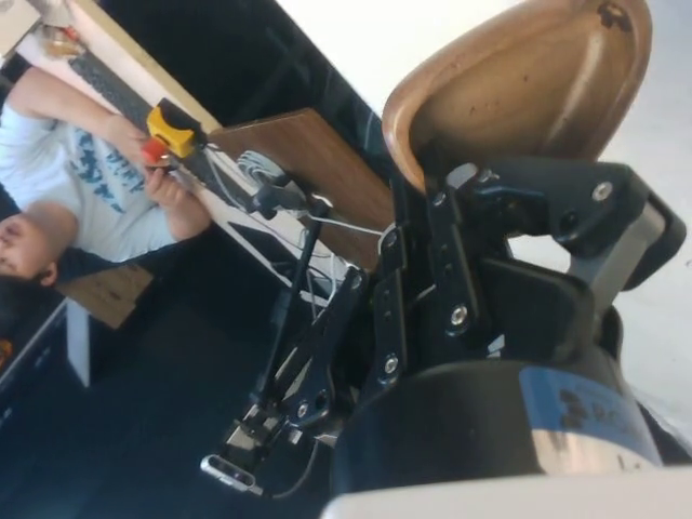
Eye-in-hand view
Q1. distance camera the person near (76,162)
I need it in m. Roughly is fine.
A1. I'd say 1.7 meters.

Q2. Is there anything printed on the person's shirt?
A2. Yes, the light shirt has blue-grey lettering or graphics on its front.

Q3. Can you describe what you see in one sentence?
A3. My black gripper is holding or touching a brown, curved wooden-looking object over a white surface, while a person in the background holds a yellow and red device near some cables and a camera on a stand.

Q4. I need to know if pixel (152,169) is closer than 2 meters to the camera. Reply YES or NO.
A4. YES

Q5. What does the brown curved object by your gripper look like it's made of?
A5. Wood

